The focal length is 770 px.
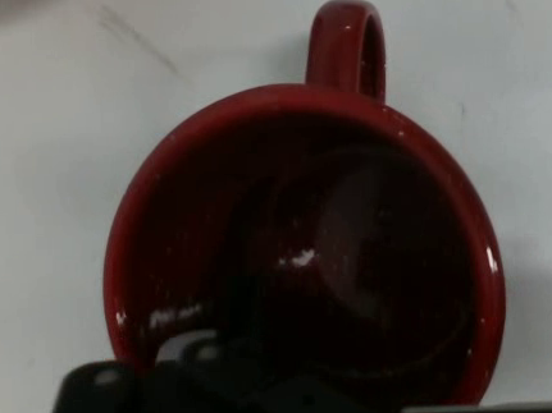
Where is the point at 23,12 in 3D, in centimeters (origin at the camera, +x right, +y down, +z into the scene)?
(-9.2, -7.1, 28.6)

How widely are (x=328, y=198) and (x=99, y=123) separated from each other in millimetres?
97

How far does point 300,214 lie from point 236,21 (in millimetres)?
77

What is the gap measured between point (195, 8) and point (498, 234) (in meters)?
0.127

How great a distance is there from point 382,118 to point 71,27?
0.513 feet

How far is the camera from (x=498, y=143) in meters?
0.238

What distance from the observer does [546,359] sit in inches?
9.28

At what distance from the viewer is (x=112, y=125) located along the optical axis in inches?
10.88

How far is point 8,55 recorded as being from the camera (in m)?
0.288

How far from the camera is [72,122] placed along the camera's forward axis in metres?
0.281

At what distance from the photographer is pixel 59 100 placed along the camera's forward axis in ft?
0.926

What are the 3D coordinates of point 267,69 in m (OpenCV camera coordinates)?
(-0.003, -0.046, 0.260)

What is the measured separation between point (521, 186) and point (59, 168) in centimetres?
16.0

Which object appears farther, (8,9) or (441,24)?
(8,9)

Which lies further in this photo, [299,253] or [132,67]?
[132,67]

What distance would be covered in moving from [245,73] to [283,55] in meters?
0.015

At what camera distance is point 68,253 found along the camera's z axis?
0.926 ft

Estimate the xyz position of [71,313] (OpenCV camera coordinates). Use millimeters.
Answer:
(-73, 39, 282)

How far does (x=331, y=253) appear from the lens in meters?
0.230

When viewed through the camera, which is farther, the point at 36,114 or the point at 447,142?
the point at 36,114

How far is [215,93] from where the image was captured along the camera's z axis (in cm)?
26.5
